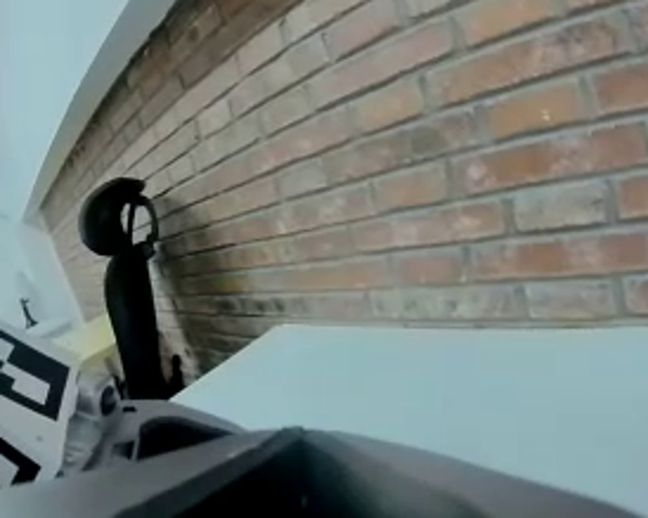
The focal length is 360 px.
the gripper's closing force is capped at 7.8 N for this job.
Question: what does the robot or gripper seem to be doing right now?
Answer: moving over an empty surface

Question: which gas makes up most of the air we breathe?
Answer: nitrogen

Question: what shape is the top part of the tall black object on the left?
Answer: it's rounded, with a small loop on its side.

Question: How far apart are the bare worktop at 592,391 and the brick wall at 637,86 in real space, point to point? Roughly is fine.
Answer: Approximately 31 cm.

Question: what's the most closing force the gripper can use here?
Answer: the closing force is capped at 7.8 N.

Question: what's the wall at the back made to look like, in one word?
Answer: brick

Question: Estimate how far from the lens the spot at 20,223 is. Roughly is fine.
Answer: Approximately 171 cm.

